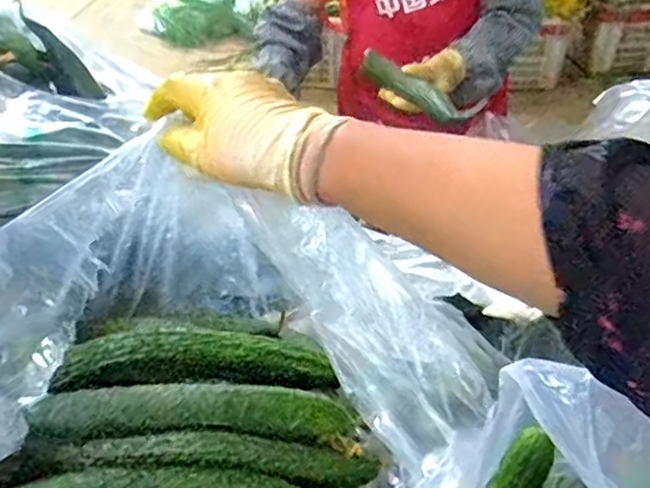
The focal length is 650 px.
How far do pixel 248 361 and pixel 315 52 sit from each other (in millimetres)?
846

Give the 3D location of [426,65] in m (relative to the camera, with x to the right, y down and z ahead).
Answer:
(0.151, -0.265, 0.962)

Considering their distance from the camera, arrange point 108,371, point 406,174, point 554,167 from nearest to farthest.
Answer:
point 554,167 < point 406,174 < point 108,371

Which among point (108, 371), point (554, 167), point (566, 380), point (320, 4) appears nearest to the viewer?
point (554, 167)

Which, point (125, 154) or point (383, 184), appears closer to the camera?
point (383, 184)

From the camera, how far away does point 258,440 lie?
46.9 centimetres

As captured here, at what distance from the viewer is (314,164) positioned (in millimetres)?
372

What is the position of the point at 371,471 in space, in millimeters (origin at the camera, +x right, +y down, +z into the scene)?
(35, 172, 491)

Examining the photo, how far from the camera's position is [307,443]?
47.6 cm

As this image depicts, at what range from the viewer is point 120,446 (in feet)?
1.559

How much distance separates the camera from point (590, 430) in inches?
15.93

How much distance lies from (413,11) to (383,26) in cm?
6.0

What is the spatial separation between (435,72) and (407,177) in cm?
66.9

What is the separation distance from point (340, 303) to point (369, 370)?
56mm

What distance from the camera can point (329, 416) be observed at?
1.591ft

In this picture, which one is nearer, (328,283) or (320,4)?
(328,283)

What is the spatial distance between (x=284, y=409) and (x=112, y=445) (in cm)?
12.9

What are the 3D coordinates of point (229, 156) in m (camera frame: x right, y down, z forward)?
(-0.059, -0.054, 0.397)

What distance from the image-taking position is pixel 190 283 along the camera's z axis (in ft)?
2.054

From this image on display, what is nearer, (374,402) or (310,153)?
(310,153)

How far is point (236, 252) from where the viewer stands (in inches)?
22.65

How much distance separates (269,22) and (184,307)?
68.7 cm

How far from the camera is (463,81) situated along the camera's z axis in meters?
1.022
